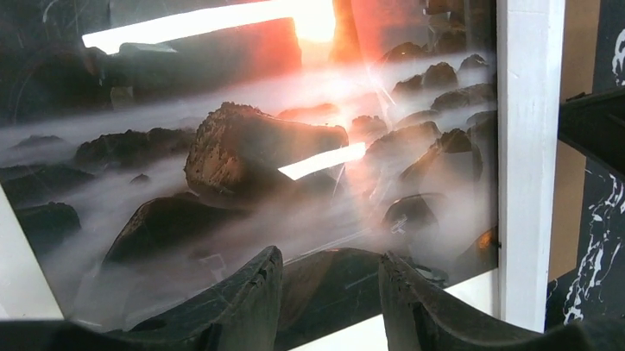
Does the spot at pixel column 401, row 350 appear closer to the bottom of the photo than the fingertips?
Yes.
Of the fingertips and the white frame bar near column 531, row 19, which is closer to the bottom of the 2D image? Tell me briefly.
The fingertips are closer to the bottom edge than the white frame bar near column 531, row 19.
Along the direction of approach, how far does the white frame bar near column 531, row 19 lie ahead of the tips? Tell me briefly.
The white frame bar near column 531, row 19: 108 mm.
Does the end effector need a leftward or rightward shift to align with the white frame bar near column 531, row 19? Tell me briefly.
Going by the photo, right.
